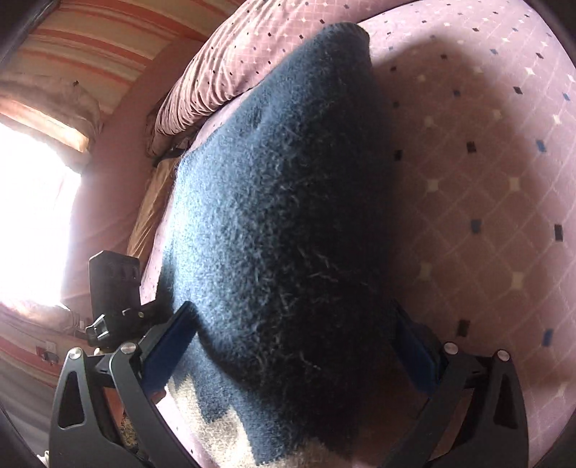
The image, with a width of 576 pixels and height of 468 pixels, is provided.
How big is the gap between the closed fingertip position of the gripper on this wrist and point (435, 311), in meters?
0.082

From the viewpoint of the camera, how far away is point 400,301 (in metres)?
0.102

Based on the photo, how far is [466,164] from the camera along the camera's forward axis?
8.9cm

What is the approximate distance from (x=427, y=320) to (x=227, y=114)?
0.582 metres

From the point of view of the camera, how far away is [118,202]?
3.049ft

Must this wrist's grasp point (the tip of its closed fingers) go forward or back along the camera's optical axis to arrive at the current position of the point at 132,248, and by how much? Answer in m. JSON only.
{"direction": "forward", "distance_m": 0.624}

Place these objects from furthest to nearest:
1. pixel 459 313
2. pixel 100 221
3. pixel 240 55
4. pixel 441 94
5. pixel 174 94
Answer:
1. pixel 100 221
2. pixel 174 94
3. pixel 240 55
4. pixel 441 94
5. pixel 459 313

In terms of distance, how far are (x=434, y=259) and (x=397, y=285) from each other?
0.024 metres

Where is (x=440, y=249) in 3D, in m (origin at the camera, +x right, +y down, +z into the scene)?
(0.077, 0.006, 0.093)

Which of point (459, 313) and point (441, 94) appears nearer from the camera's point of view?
point (459, 313)

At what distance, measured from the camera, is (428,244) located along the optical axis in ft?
0.325

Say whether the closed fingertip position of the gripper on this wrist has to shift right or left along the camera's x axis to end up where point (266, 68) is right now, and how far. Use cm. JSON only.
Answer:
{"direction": "left", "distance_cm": 4.8}

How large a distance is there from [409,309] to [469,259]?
40mm

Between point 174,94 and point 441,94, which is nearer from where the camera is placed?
point 441,94

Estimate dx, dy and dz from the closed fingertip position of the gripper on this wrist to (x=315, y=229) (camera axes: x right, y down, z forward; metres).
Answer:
(0.009, -0.040, -0.044)

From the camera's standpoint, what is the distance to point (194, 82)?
50.3 cm

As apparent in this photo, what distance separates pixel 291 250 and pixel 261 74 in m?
0.497

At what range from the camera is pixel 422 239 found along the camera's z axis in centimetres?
10.3

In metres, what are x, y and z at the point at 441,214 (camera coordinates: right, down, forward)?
(0.081, -0.012, 0.097)

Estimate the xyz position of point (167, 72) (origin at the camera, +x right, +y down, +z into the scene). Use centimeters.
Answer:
(-79.8, -109.1, 100.1)

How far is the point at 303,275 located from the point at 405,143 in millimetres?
113

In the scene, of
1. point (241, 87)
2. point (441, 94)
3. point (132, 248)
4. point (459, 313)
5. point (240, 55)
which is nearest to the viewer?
point (459, 313)

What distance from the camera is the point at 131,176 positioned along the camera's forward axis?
3.166 feet

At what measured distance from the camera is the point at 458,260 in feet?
0.278

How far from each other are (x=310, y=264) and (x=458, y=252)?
0.247ft

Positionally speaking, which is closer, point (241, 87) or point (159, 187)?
point (241, 87)

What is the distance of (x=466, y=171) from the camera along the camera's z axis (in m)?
0.089
